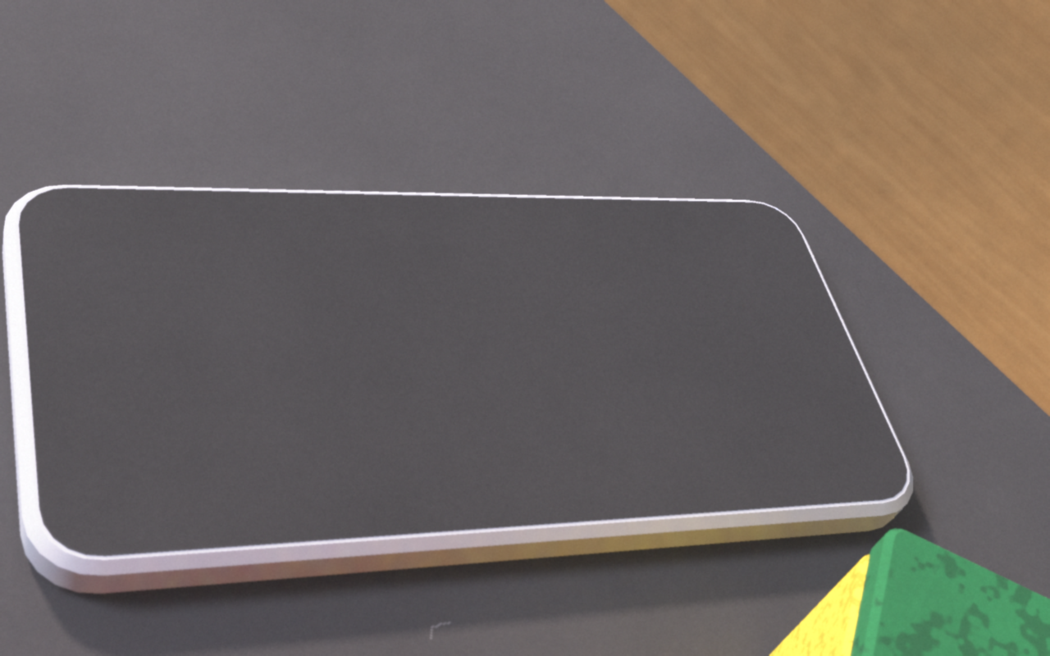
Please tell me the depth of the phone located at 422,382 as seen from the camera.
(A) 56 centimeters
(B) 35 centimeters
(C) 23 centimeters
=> C
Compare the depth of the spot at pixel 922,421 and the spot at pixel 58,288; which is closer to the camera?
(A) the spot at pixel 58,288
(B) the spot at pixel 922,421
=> A
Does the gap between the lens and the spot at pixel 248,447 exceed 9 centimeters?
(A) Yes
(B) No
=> A
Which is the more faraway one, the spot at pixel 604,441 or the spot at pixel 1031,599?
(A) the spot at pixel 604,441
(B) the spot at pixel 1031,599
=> A
